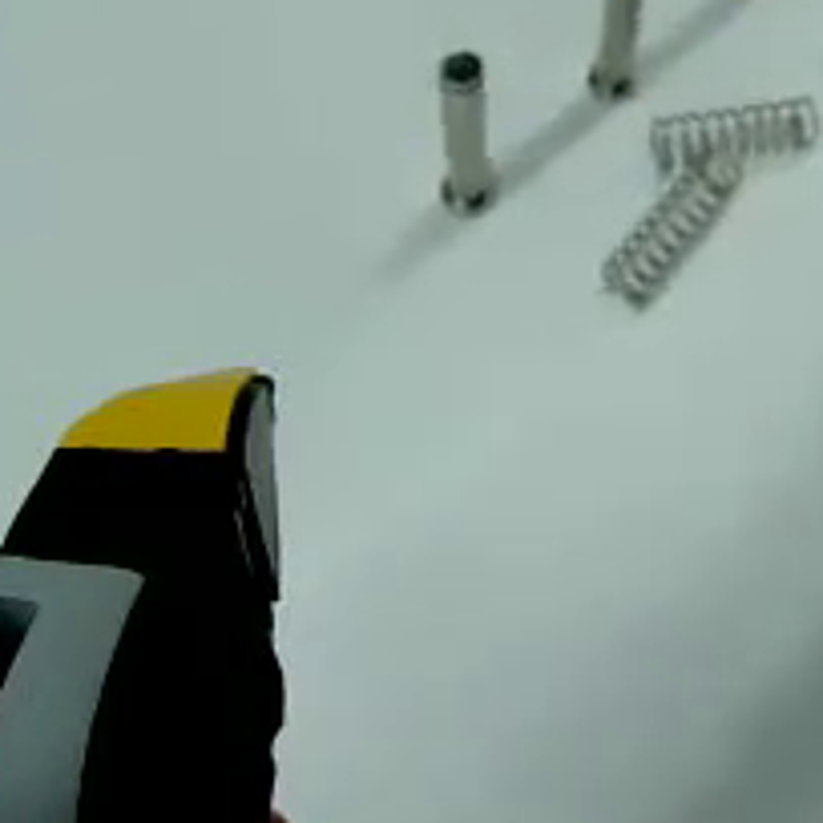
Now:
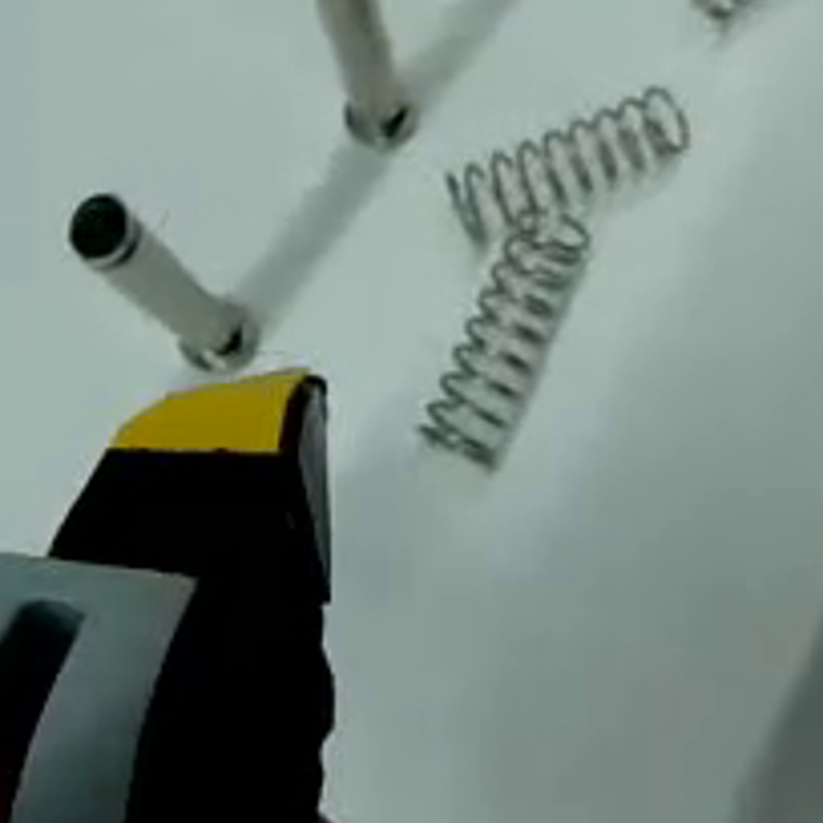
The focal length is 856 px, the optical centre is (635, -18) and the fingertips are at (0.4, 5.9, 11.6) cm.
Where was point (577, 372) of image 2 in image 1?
[712, 274]
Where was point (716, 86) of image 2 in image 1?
out of view
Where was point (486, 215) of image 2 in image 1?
[673, 150]
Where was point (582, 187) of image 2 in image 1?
[741, 148]
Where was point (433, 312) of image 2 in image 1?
[623, 205]
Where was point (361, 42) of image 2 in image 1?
[624, 18]
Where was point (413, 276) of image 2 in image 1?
[613, 181]
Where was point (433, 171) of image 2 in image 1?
[644, 117]
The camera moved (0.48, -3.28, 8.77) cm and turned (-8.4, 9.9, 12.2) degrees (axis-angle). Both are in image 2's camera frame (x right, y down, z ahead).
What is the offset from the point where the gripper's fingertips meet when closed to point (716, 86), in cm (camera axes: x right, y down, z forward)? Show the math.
Same point in image 1: out of view, so can't triangulate
Estimated depth ≈ 20.2 cm
Right of the camera = (x - centre x) * depth / focal length = (716 - 635) * 20.2 / 856 = 1.9 cm
Down from the camera = (y - centre y) * depth / focal length = (86 - (-18)) * 20.2 / 856 = 2.5 cm
From the fingertips = (right, down, depth) - fingertips = (1.9, 2.5, 20.2) - (0.4, 5.9, 11.6) = (1.5, -3.4, 8.6) cm
If I closed now, would that point be between the fingertips? no
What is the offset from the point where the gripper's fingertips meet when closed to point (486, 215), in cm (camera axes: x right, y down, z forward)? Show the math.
Same point in image 1: (673, 150)
Lens distortion: small
With the camera's turn undone = (673, 150) rotated by (8.4, -9.9, -12.2) degrees = (547, 28)
Parallax in y = 28 - 215 = -187 px
Pixels from centre = 28 - (-18) = 46 px
Depth = (focal length * move down - pixels from centre * move ahead) / parallax = (856 * (-3.28) - 46 * 8.77) / (-187) = (-2807.68 - 403.42) / (-187) = -3211.1 / (-187) = 17.2 cm
Right of the camera ≈ -3.1 cm
Down from the camera ≈ 4.9 cm
From the fingertips = (right, down, depth) - fingertips = (-3.1, 4.9, 17.2) - (0.4, 5.9, 11.6) = (-3.5, -1.0, 5.6) cm
If I closed now, would that point be between the fingertips? no
